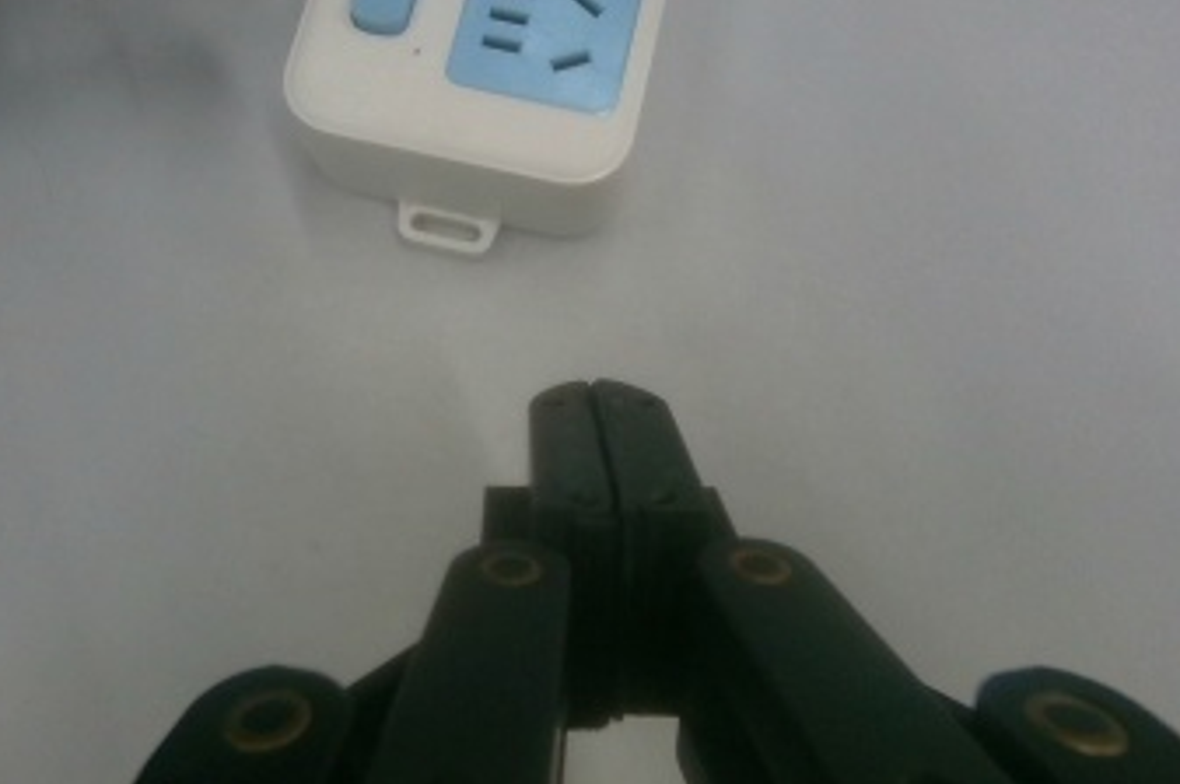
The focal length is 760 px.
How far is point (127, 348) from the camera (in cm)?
17.0
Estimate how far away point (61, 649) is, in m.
0.16
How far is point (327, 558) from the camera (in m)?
0.16
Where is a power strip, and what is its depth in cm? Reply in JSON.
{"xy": [467, 82], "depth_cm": 14.9}
